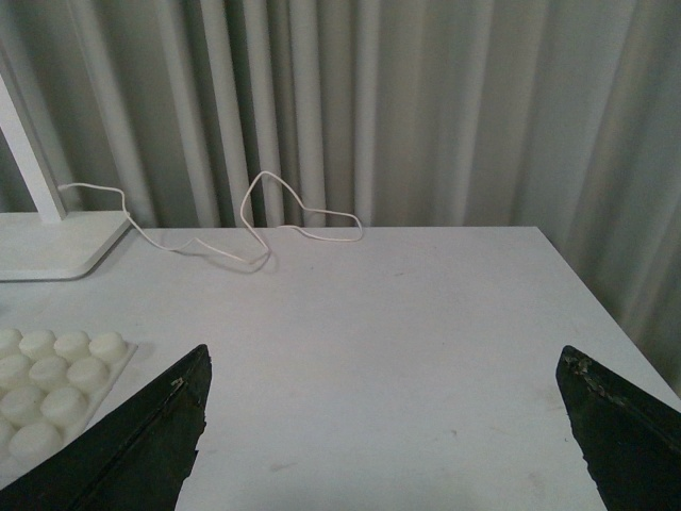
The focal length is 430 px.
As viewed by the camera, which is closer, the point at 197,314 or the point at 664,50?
the point at 197,314

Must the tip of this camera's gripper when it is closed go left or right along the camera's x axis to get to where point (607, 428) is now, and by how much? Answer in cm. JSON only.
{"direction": "right", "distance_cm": 4.5}

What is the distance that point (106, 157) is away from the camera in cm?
60.4

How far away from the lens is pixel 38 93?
1.801 ft

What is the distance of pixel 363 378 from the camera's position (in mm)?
357

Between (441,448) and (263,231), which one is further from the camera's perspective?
(263,231)

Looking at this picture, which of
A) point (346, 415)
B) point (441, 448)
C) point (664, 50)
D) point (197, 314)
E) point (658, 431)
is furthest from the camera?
point (664, 50)

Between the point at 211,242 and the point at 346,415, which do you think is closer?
the point at 346,415

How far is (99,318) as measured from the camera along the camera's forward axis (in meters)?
0.430

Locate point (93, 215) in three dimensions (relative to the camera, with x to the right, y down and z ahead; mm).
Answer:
(-359, -66, 610)

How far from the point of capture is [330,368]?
36.7 centimetres

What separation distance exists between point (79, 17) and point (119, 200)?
0.788 ft

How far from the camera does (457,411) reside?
0.325 m

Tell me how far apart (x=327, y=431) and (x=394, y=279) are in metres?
0.214

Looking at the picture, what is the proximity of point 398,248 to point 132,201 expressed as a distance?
0.390m

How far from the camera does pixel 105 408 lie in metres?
0.329

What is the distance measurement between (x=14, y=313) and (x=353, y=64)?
1.571 ft

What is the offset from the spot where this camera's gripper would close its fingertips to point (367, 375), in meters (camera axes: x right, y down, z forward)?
(0.015, 0.075, 0.259)

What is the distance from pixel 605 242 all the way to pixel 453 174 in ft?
0.898

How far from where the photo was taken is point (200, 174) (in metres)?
0.597

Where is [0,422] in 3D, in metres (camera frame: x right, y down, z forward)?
(-0.237, 0.112, 0.292)

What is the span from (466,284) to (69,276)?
0.458 metres

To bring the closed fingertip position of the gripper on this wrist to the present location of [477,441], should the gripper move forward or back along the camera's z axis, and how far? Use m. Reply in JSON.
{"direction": "forward", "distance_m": 0.202}

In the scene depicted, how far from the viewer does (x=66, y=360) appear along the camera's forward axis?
349mm

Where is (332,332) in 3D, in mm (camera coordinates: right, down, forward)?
(-8, 69, 408)

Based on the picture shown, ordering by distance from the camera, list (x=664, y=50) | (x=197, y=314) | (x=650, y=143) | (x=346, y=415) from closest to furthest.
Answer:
(x=346, y=415) < (x=197, y=314) < (x=664, y=50) < (x=650, y=143)

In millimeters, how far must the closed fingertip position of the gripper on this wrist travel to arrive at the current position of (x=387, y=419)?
242
